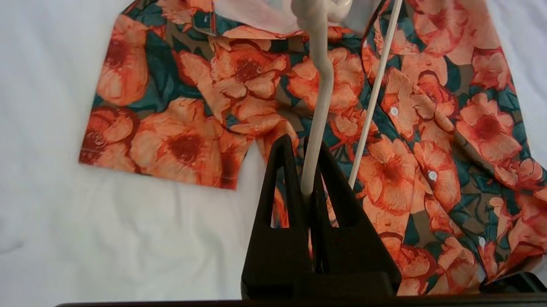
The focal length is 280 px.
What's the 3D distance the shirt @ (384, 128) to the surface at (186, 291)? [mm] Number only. 313
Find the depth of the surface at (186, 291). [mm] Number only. 302
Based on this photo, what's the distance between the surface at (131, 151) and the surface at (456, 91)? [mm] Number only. 449
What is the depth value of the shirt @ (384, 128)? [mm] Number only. 368
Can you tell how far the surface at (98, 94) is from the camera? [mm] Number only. 310
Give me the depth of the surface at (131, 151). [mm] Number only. 307
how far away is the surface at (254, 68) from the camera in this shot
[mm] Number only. 342
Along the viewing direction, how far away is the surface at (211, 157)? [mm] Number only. 314
